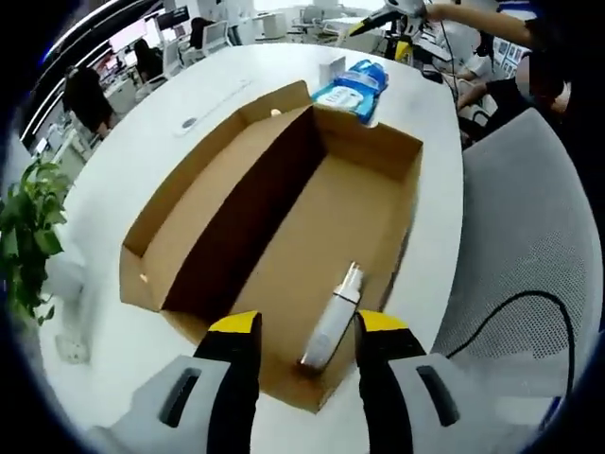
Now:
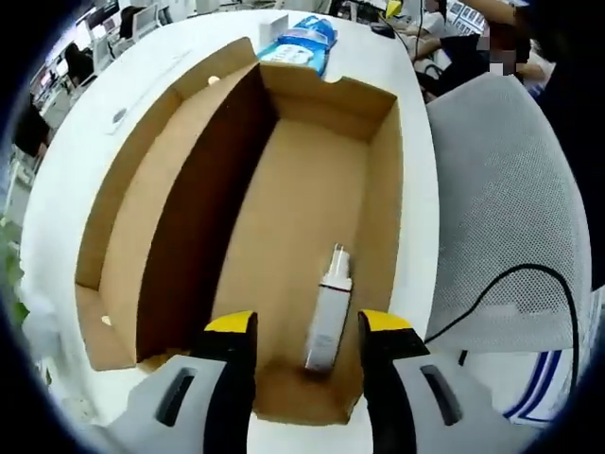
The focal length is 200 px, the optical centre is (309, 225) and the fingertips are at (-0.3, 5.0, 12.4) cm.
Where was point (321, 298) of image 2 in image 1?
[330, 304]
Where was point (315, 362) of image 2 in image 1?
[310, 358]
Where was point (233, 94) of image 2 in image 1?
[289, 129]
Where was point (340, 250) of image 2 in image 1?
[356, 268]
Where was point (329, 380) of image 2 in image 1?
[319, 377]
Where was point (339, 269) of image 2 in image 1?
[352, 283]
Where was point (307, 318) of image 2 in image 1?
[314, 319]
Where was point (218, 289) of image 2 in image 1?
[247, 282]
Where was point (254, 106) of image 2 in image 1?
[306, 141]
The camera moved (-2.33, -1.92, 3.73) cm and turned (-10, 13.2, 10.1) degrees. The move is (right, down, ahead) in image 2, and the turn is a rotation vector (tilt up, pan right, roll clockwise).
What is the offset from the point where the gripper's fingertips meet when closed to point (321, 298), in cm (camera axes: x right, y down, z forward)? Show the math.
Match in image 1: (330, 304)
Lens distortion: small
Without the rotation = (330, 304) rotated by (10, -13.2, -10.1) degrees = (294, 265)
Parallax in y = 265 − 298 = -33 px
Pixels from centre = 265 − 225 = 40 px
Depth = (focal length × move down − pixels from centre × move ahead) ÷ parallax = (200 × (-1.92) − 40 × 3.73) ÷ (-33) = (-384 − 149.2) ÷ (-33) = -533.2 ÷ (-33) = 16.2 cm
Right of the camera ≈ 1.0 cm
Down from the camera ≈ 6.3 cm
From the fingertips = (right, down, depth) − fingertips = (1.0, 6.3, 16.2) − (-0.3, 5.0, 12.4) = (1.3, 1.3, 3.8) cm
Between the fingers? no
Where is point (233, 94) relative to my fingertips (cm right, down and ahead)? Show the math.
Match in image 1: (289, 129)
Lens distortion: too large to triangulate
Depth ≈ 14.2 cm
Right of the camera ≈ -6.8 cm
Down from the camera ≈ -11.8 cm
From the fingertips = (right, down, depth) − fingertips = (-6.8, -11.8, 14.2) − (-0.3, 5.0, 12.4) = (-6.5, -16.8, 1.8) cm
Between the fingers? no
